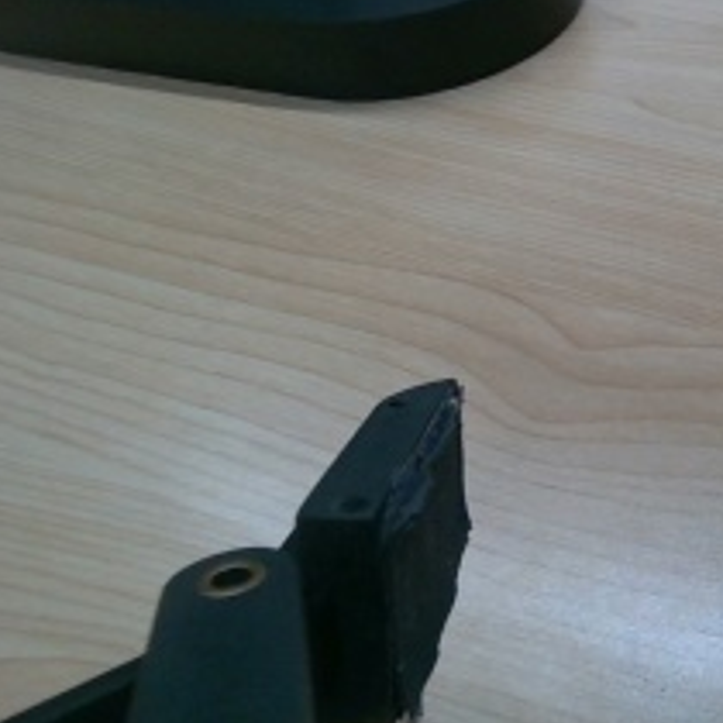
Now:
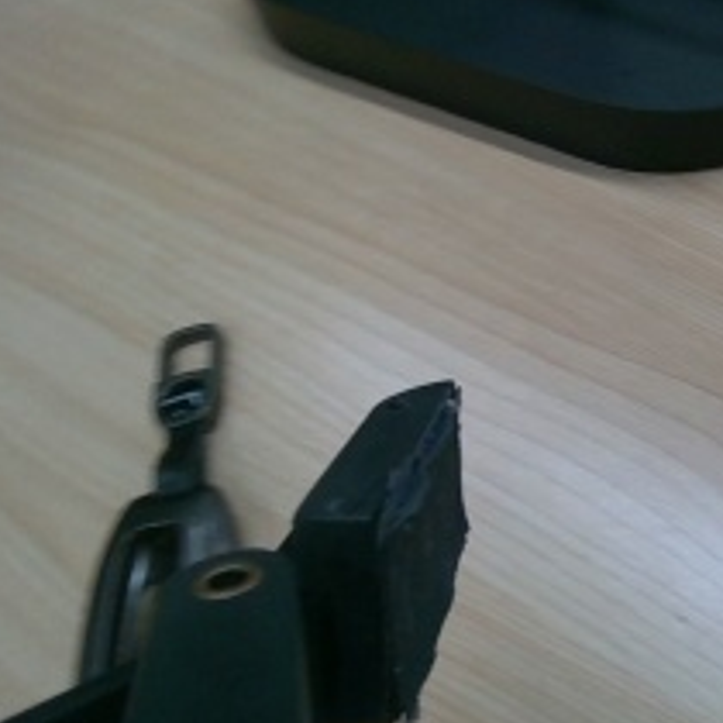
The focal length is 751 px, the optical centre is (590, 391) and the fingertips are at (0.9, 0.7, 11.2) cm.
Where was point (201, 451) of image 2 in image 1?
out of view
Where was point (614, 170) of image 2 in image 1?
[345, 102]
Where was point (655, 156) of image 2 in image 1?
[384, 78]
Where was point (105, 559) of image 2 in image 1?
out of view
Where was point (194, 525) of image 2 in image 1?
out of view
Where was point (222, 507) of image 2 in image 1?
out of view
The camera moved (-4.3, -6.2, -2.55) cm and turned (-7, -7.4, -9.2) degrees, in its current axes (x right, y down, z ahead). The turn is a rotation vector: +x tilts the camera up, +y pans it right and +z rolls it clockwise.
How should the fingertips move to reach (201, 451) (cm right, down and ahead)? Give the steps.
Match in image 1: out of view, so can't triangulate
Depth ≈ 23.0 cm
Right of the camera = (x − centre x) × depth ÷ focal length = (201 − 590) × 23.0 ÷ 751 = -11.9 cm
Down from the camera = (y − centre y) × depth ÷ focal length = (451 − 391) × 23.0 ÷ 751 = 1.8 cm
Offset = (right, down, depth) − fingertips = (-11.9, 1.8, 23.0) − (0.9, 0.7, 11.2) = (-12.8, 1.1, 11.8) cm
Between the fingers? no
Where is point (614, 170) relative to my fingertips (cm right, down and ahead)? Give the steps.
Match in image 1: (345, 102)
Lens distortion: small
Without the rotation = (345, 102) rotated by (7, 7.4, 9.2) degrees = (495, -28)
Disparity in y = -28 − 170 = -198 px
Pixels from centre = -28 − 391 = -419 px
Depth = (focal length × move down − pixels from centre × move ahead) ÷ disparity = (751 × (-6.2) − (-419) × (-2.55)) ÷ (-198) = (-4656.2 − 1068.45) ÷ (-198) = -5724.65 ÷ (-198) = 28.9 cm
Right of the camera = (x − centre x) × depth ÷ focal length = (614 − 590) × 28.9 ÷ 751 = 0.9 cm
Down from the camera = (y − centre y) × depth ÷ focal length = (170 − 391) × 28.9 ÷ 751 = -8.5 cm
Offset = (right, down, depth) − fingertips = (0.9, -8.5, 28.9) − (0.9, 0.7, 11.2) = (0.0, -9.2, 17.7) cm
Between the fingers? no
